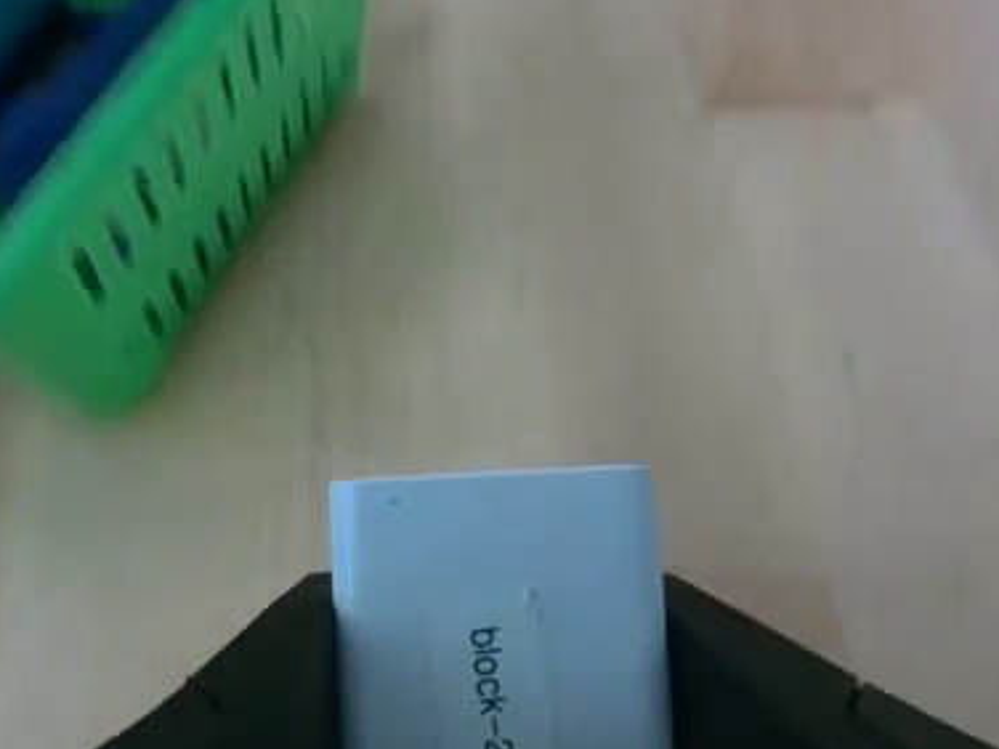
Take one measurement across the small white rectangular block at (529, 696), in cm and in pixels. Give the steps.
Real size ≈ 3.2 cm
Edge pixels: (343, 706), (665, 689)
Size in pixels = √((665 − 343)² + (706 − 689)²) = 322 px
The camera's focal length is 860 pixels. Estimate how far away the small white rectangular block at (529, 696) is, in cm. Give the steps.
Depth = focal length × real size / size in pixels = 860 × 3.2 / 322 = 8.5 cm
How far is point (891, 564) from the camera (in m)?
0.13
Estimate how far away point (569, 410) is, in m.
0.14
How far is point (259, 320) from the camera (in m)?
0.15
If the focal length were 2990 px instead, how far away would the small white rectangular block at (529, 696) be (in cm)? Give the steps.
Depth = focal length × real size / size in pixels = 2990 × 3.2 / 322 = 29.7 cm
